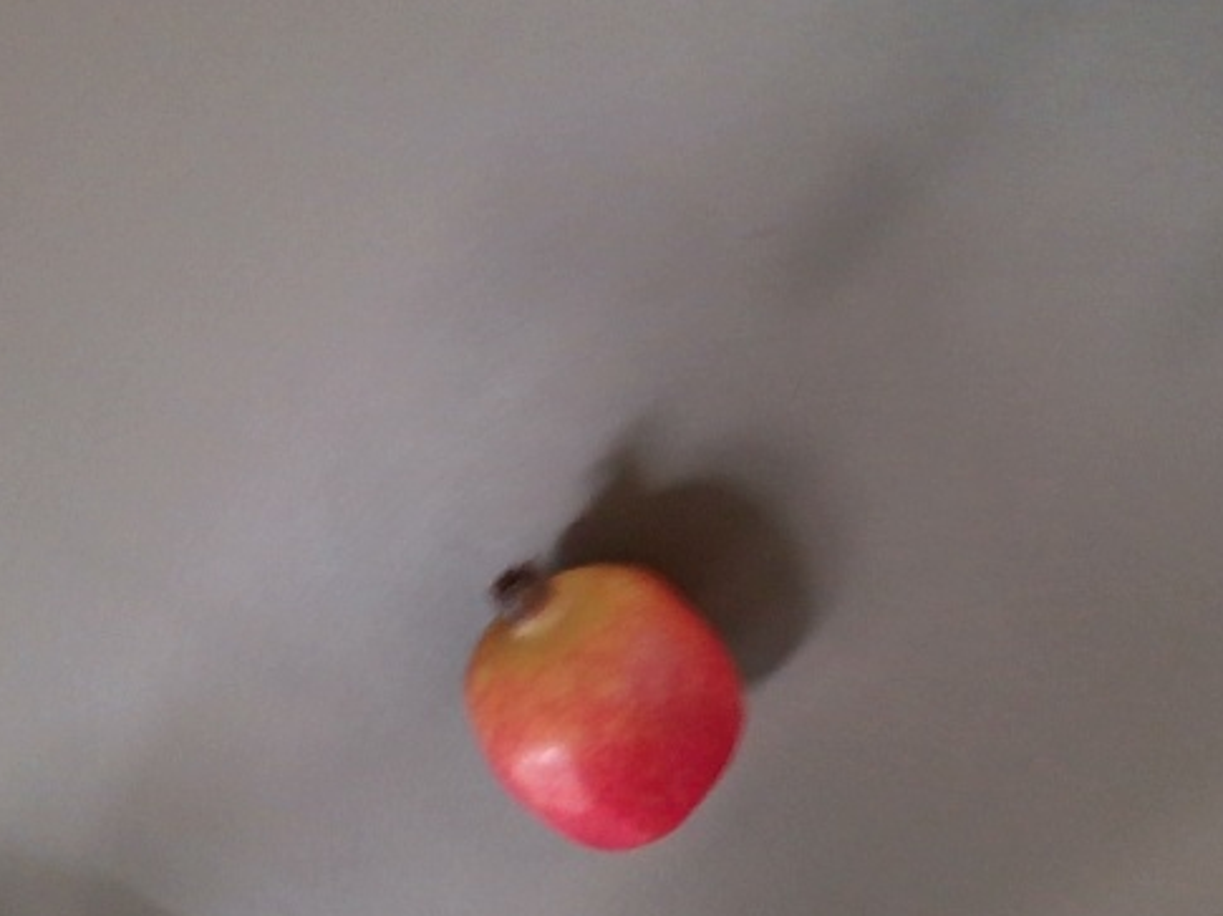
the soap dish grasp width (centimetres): not in the image
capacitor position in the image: can't see any capacitor
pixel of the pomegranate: (606, 707)
